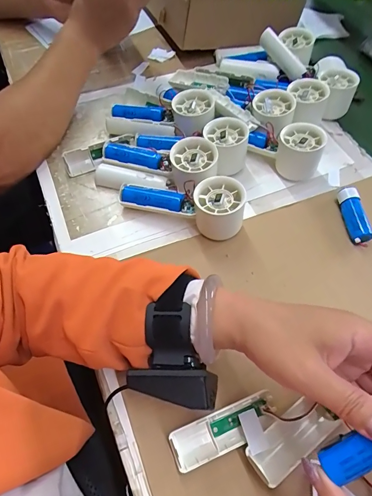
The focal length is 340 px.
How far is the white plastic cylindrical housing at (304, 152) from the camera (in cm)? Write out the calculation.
Edge pixels: (301, 122), (301, 181)
Real size ≈ 7.8 cm
Size in the image = 181 - 122 = 59 px
Depth = focal length * real size / size in the image = 340 * 7.8 / 59 = 44.9 cm
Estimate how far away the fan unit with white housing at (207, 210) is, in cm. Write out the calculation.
Edge pixels: (119, 197), (246, 197)
Real size ≈ 15.2 cm
Size in the image = 246 - 119 = 127 px
Depth = focal length * real size / size in the image = 340 * 15.2 / 127 = 40.7 cm
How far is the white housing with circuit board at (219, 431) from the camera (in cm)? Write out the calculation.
Edge pixels: (169, 445), (271, 398)
Real size ≈ 9.6 cm
Size in the image = sqrt((271 - 169)^2 + (445 - 398)^2) = 112 px
Depth = focal length * real size / size in the image = 340 * 9.6 / 112 = 29.1 cm
